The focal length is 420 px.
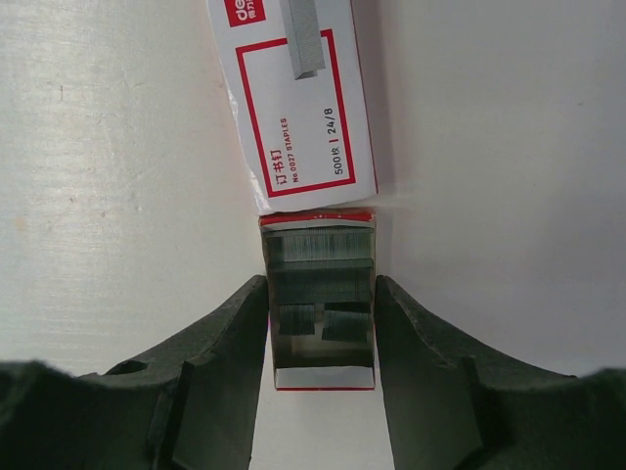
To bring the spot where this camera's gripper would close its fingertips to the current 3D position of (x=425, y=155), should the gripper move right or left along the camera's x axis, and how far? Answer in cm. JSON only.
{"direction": "right", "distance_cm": 3.4}

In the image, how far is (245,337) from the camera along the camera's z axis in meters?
0.105

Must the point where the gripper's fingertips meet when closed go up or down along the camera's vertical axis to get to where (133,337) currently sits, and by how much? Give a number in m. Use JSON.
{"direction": "down", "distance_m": 0.022}

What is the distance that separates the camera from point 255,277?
14.0cm

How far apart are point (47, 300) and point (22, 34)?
89 millimetres

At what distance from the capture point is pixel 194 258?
0.149 m

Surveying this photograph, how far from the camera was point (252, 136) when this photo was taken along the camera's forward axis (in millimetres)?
122

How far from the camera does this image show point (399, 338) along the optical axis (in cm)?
9.9

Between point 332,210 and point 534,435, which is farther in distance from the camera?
point 332,210

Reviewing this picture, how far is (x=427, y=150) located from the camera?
0.444ft

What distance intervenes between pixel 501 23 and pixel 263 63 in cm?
7.1

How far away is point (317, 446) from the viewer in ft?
0.593

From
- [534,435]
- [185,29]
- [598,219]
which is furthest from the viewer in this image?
[598,219]

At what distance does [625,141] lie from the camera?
0.439ft

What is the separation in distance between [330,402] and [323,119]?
0.376 ft

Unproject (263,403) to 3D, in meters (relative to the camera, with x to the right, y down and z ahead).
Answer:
(-0.020, 0.069, 0.172)

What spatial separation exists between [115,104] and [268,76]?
51 millimetres

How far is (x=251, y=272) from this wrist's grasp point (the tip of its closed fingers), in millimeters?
25

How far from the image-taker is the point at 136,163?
137 millimetres

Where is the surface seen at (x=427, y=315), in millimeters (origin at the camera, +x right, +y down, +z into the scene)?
(28, 20, 102)

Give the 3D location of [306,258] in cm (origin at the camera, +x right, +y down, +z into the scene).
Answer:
(-0.2, 0.8, 13.9)

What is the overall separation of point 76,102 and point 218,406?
4.18 inches

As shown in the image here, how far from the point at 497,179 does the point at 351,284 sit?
6.0cm

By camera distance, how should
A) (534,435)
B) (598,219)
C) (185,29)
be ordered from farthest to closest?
(598,219)
(185,29)
(534,435)

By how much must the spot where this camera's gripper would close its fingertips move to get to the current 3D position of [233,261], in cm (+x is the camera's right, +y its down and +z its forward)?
(-3.1, -0.8, 0.0)

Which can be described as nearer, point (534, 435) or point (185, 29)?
point (534, 435)
